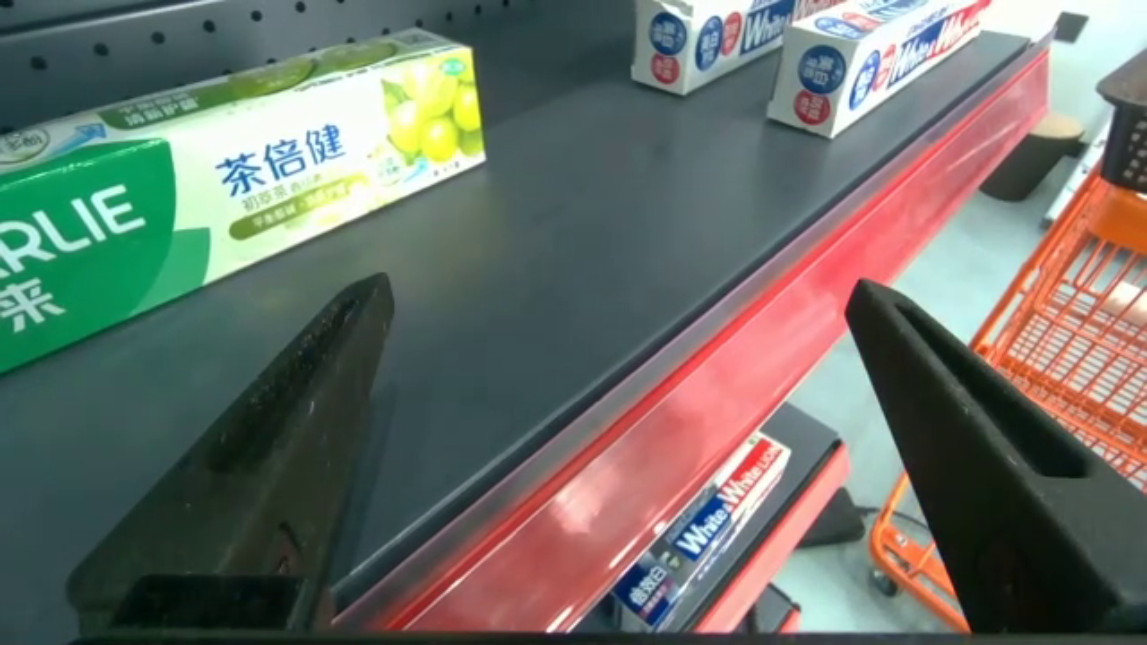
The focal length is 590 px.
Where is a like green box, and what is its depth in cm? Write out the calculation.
Pixel: (233, 171)
Edge pixels: (182, 86), (258, 260)
Span in the image = sqrt((258 - 182)^2 + (260 - 86)^2) = 190 px
True span: about 6.2 cm
Depth = focal length * true span / span in the image = 590 * 6.2 / 190 = 19.3 cm
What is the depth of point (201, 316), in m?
0.193
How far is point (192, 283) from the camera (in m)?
0.201
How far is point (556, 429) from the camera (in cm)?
16.4
